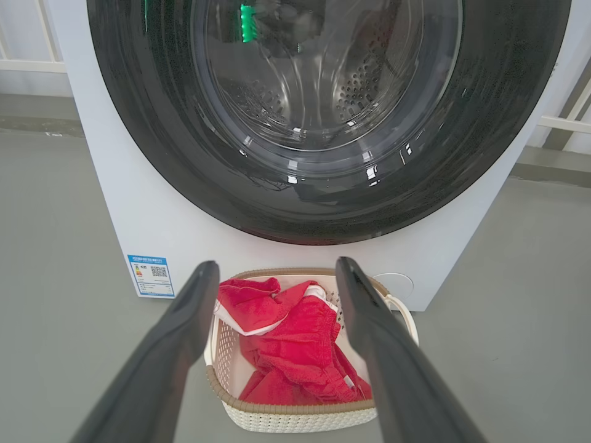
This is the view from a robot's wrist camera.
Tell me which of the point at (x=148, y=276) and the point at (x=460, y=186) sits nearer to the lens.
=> point at (x=460, y=186)
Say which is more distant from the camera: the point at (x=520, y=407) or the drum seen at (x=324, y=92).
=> point at (x=520, y=407)
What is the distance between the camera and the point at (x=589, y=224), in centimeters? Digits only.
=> 96.5
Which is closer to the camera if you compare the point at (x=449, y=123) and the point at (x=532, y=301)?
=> point at (x=449, y=123)
